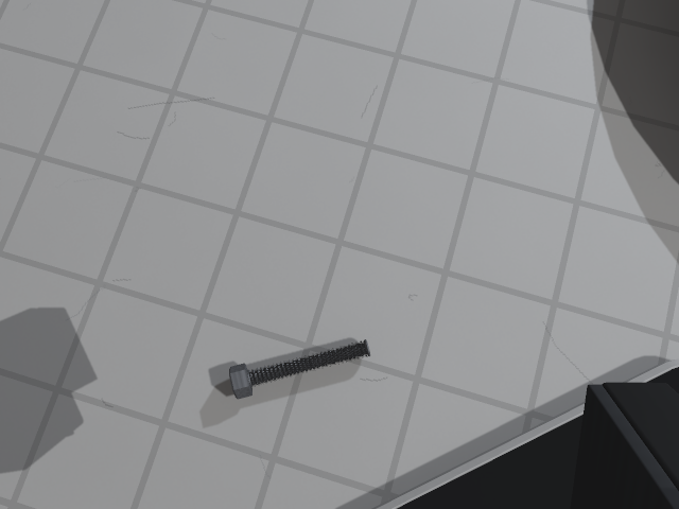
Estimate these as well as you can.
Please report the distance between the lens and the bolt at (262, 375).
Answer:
18.8 centimetres
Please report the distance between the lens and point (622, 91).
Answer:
21.7 centimetres
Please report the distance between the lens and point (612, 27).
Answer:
22.3 centimetres
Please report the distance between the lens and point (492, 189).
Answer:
20.9 centimetres
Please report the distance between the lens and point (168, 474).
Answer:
18.8 centimetres
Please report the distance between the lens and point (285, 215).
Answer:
20.6 centimetres
